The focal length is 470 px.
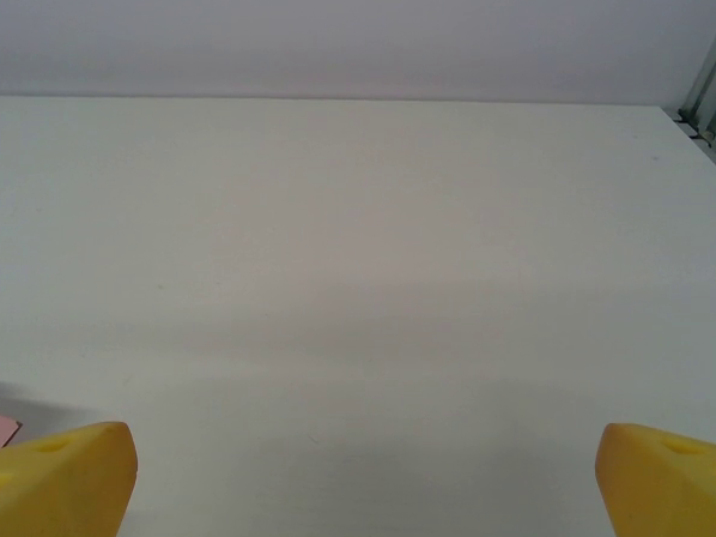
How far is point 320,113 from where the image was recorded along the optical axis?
39.1cm

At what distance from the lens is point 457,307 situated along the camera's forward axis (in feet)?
0.77

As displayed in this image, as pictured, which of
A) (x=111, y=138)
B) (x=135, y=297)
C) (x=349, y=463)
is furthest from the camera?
(x=111, y=138)

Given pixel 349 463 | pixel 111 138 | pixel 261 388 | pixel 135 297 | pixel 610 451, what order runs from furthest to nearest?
pixel 111 138 → pixel 135 297 → pixel 261 388 → pixel 349 463 → pixel 610 451

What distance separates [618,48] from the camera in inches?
16.34

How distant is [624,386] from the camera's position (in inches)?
7.82

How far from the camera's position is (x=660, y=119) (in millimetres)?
372

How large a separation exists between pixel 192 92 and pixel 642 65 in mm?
424

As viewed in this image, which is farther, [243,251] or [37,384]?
[243,251]

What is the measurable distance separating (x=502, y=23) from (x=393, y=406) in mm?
363

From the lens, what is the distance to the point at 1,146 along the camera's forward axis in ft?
1.19

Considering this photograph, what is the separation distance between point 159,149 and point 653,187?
0.35 metres

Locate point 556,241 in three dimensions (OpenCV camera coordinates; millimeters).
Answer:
(115, -16, 267)

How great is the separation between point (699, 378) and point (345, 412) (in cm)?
15.6

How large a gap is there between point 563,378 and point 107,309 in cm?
22.2

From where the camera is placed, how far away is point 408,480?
17.4 cm

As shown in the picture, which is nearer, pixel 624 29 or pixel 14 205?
pixel 14 205

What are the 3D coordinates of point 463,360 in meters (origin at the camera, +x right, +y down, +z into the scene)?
(0.048, 0.041, 0.211)

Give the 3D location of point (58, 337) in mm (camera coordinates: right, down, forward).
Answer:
(-145, 33, 227)

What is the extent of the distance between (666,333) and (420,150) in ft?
0.65

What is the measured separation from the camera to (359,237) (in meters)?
0.27

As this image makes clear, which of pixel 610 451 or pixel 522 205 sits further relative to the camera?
pixel 522 205

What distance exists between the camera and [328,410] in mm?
195
